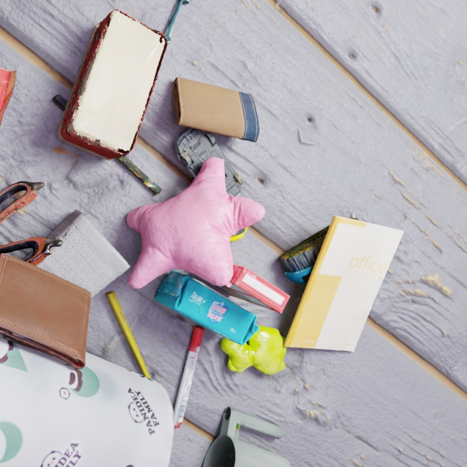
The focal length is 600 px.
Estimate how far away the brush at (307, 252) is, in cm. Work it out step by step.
Opposite edges: (327, 227), (303, 284)
Physical size across the view ≈ 9.3 cm
Apparent size = √((327 − 303)² + (284 − 227)²) = 62 px
Depth = focal length × physical size ÷ apparent size = 600 × 9.3 ÷ 62 = 90.0 cm
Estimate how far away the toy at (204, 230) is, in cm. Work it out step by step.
Opposite edges: (126, 216), (264, 216)
Physical size across the view ≈ 17.4 cm
Apparent size = 264 − 126 = 138 px
Depth = focal length × physical size ÷ apparent size = 600 × 17.4 ÷ 138 = 75.7 cm
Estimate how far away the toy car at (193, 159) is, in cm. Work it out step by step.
Opposite edges: (188, 128), (234, 195)
Physical size across the view ≈ 11.2 cm
Apparent size = √((234 − 188)² + (195 − 128)²) = 81 px
Depth = focal length × physical size ÷ apparent size = 600 × 11.2 ÷ 81 = 83.0 cm
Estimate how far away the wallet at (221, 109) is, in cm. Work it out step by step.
Opposite edges: (172, 100), (258, 120)
Physical size across the view ≈ 11.9 cm
Apparent size = √((258 − 172)² + (120 − 100)²) = 88 px
Depth = focal length × physical size ÷ apparent size = 600 × 11.9 ÷ 88 = 81.1 cm
